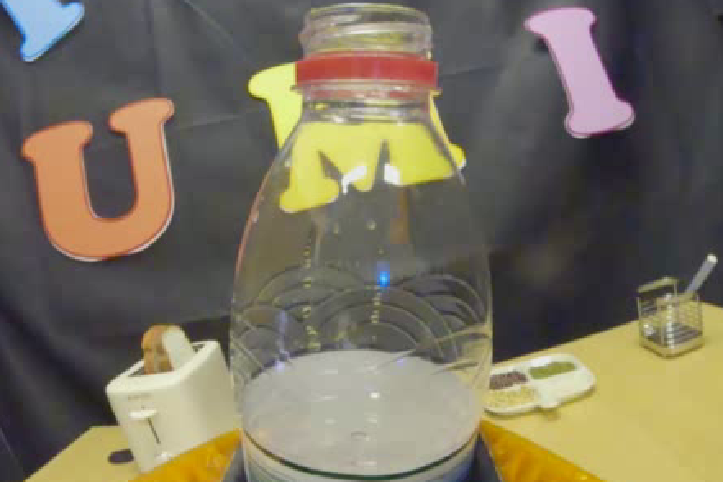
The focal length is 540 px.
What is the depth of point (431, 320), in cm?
10.2
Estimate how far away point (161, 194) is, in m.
0.757
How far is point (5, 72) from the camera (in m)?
0.729
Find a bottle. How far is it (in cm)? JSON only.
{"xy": [363, 259], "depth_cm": 10.0}
